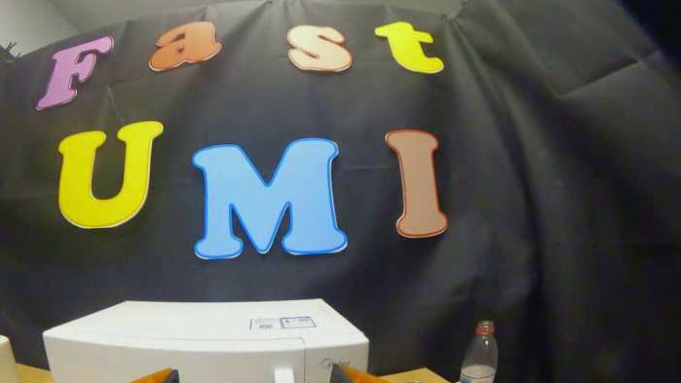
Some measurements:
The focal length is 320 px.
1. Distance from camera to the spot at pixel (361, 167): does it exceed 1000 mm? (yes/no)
no
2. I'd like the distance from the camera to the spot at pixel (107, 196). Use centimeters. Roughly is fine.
62 cm
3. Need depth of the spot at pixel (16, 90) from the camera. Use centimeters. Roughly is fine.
63 cm
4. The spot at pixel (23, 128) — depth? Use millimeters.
599 mm
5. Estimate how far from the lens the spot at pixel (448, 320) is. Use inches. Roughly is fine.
27 in
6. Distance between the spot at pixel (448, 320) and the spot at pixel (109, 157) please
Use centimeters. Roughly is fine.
96 cm
